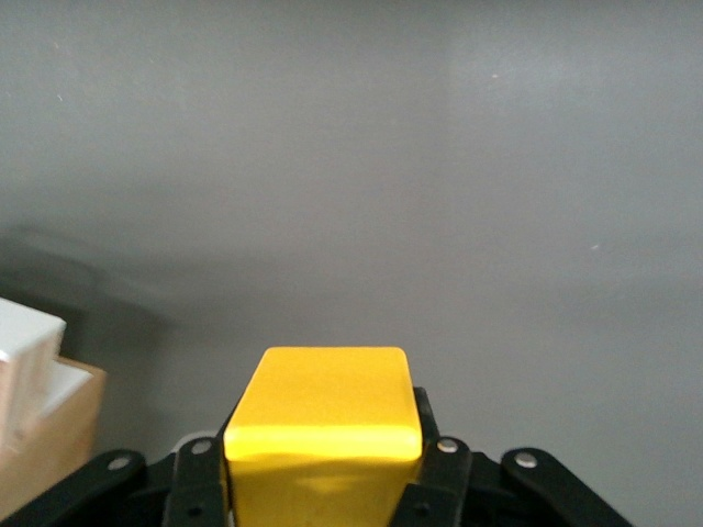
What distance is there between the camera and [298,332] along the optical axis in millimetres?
590

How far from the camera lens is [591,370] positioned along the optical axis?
2.004ft

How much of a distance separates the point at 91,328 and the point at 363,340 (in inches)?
14.95

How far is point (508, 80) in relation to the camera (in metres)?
0.496

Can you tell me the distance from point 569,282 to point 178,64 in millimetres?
563

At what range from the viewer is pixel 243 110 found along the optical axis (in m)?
0.505

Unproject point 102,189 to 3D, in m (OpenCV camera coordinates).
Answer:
(-0.318, -0.096, 0.533)

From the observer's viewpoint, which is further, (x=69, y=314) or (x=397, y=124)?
(x=69, y=314)

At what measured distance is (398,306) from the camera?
0.580m

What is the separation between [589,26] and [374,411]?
1.794ft

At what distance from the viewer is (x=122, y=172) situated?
1.727 feet

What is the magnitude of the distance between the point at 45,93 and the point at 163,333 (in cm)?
32.8

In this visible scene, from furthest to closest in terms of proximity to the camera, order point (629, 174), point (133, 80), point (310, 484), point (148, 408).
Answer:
point (148, 408) → point (629, 174) → point (133, 80) → point (310, 484)

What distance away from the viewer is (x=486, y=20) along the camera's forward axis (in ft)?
1.565

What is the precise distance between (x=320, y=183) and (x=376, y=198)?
7.2cm

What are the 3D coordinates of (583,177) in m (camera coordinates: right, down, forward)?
(0.288, -0.110, 0.529)

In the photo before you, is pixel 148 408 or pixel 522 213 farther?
pixel 148 408

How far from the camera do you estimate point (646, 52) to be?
0.487m

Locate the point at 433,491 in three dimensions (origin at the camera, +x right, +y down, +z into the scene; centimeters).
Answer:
(1.7, 4.9, 9.1)

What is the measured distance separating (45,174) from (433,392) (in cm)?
59.2

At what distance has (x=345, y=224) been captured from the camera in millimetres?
546

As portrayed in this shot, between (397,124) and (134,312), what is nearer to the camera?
(397,124)

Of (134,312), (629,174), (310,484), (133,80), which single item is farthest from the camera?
(134,312)
